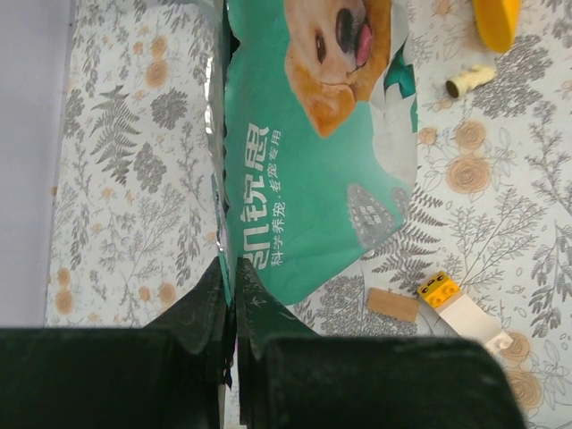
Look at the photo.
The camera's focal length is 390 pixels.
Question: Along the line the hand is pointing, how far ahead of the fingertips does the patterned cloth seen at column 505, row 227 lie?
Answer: 15.6 cm

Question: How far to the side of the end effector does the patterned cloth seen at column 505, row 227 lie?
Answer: right by 26.9 cm

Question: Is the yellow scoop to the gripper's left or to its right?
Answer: right

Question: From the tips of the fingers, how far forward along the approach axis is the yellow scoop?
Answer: 27.9 cm

